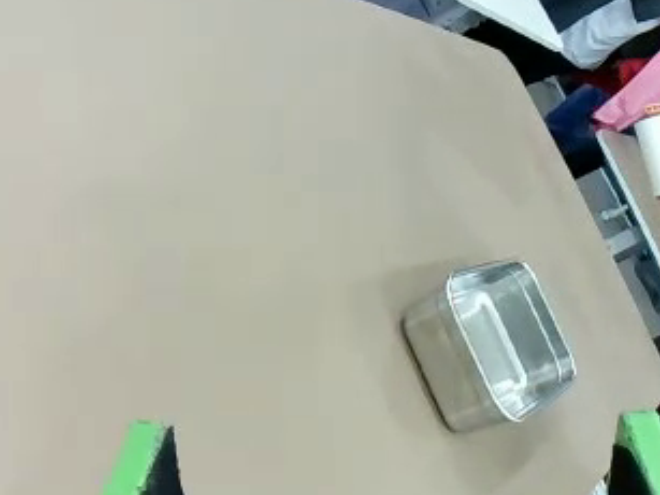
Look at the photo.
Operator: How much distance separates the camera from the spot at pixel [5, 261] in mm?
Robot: ~370 millimetres.
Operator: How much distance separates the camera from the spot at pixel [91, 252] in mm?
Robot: ~417 millimetres.
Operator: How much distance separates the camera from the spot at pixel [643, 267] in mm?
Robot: ~2001 millimetres.
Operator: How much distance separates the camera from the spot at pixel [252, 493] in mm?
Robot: ~422 millimetres.
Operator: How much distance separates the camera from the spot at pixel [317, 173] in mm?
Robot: ~627 millimetres.
